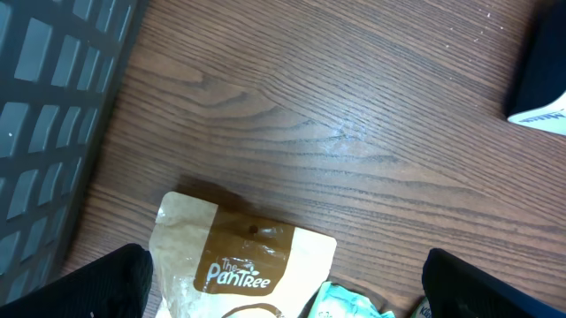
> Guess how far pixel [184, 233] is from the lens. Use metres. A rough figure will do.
0.23 m.
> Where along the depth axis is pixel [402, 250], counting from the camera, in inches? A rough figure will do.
11 in.
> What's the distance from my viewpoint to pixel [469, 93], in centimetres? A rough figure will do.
26 cm.
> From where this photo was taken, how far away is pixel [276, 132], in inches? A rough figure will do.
10 in.
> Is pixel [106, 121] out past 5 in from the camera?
Yes.
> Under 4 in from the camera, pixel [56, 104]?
No.
